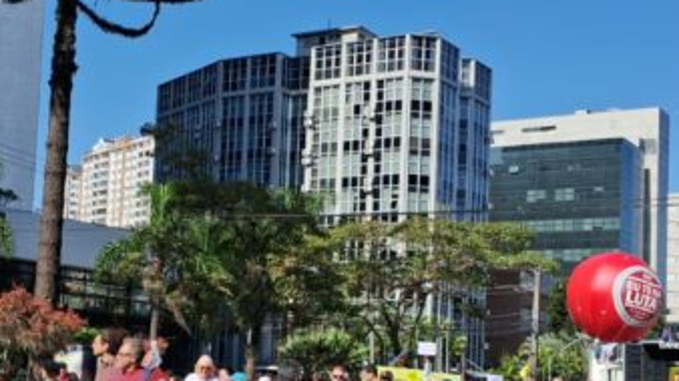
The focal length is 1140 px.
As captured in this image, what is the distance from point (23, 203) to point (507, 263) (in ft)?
105

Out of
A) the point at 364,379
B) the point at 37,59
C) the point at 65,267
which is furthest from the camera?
the point at 37,59

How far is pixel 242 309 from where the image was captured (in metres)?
43.2

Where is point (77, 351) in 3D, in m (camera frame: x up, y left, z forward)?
(-3.00, 4.87, 20.88)

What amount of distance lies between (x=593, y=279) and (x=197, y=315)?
2454cm

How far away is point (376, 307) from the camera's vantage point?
4895cm

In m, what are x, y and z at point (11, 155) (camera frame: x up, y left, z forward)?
(2.07, 19.41, 67.01)

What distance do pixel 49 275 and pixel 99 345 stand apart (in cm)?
1011

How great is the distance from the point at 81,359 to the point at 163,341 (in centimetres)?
197

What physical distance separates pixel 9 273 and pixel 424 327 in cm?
2086

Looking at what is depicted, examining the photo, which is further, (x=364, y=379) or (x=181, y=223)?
(x=181, y=223)

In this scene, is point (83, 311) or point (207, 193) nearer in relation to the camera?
point (207, 193)

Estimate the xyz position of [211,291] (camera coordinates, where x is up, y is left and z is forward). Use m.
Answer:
(-3.71, 4.66, 41.39)

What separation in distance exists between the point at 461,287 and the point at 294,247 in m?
8.47

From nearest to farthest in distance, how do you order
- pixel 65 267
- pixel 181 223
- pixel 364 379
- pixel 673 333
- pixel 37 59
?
pixel 364 379
pixel 181 223
pixel 673 333
pixel 65 267
pixel 37 59

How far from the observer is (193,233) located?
40.7 metres

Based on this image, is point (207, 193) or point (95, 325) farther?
point (95, 325)

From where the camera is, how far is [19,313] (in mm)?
24412

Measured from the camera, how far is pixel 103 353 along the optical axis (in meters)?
11.1

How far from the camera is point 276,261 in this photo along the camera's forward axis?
42.7 m

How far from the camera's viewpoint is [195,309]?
138 ft

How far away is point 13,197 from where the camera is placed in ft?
160

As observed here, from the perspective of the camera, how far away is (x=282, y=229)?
4291cm
